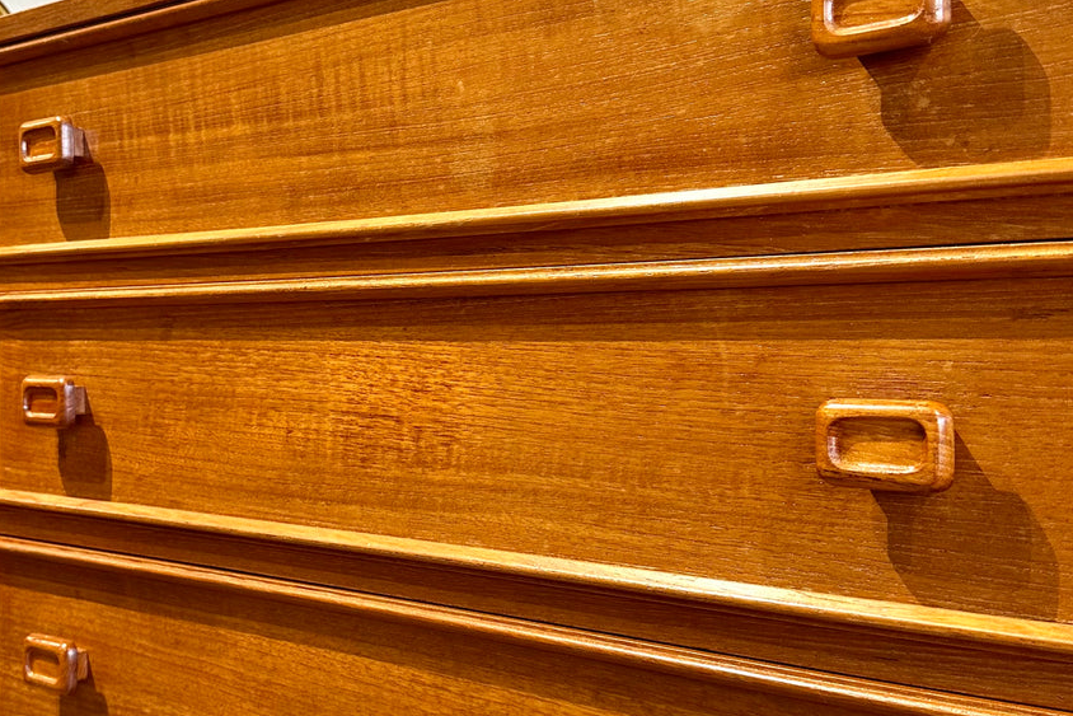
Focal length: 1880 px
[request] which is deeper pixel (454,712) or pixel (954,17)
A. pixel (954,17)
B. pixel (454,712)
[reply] B
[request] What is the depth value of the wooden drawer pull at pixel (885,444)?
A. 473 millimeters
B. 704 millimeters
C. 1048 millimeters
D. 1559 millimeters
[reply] B
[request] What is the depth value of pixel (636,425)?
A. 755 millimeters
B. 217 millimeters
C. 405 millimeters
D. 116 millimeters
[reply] A
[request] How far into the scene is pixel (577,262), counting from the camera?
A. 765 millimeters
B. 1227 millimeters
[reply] A
